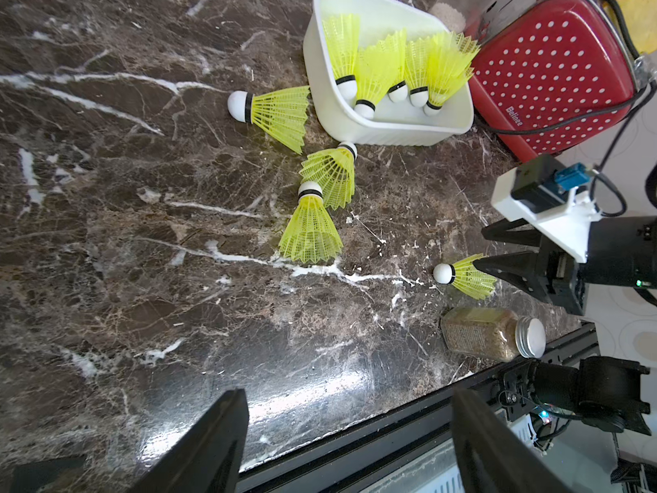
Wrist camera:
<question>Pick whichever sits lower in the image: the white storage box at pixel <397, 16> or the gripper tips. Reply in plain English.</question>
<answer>In the image, the gripper tips appear lower than the white storage box at pixel <397, 16>.</answer>
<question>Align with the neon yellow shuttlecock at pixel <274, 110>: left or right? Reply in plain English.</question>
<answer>Compared with the jaws, the neon yellow shuttlecock at pixel <274, 110> is off to the left.</answer>
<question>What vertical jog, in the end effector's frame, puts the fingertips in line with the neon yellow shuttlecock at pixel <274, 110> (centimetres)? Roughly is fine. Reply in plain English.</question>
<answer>In the gripper's frame, the vertical correction needed to align with the neon yellow shuttlecock at pixel <274, 110> is 8 centimetres up.</answer>
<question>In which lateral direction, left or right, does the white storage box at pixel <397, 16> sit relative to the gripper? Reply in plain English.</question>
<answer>From the hand's current position, the white storage box at pixel <397, 16> is to the right.</answer>
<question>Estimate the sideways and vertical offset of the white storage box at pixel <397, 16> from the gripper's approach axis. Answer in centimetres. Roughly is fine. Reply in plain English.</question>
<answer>In the gripper frame, pointing the fingers straight at the white storage box at pixel <397, 16> calls for a shift of 6 centimetres right and 18 centimetres up.</answer>
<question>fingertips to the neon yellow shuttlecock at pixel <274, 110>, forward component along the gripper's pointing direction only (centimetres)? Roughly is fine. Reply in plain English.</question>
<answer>The forward distance from the fingertips along the gripper's pointing direction to the neon yellow shuttlecock at pixel <274, 110> is 23 centimetres.</answer>
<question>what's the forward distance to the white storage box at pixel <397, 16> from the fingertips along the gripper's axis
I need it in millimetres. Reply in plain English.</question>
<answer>The forward offset of the white storage box at pixel <397, 16> from the gripper's fingertips along the gripper's axis is 383 millimetres.</answer>
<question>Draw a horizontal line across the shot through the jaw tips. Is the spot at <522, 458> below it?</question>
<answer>Yes.</answer>
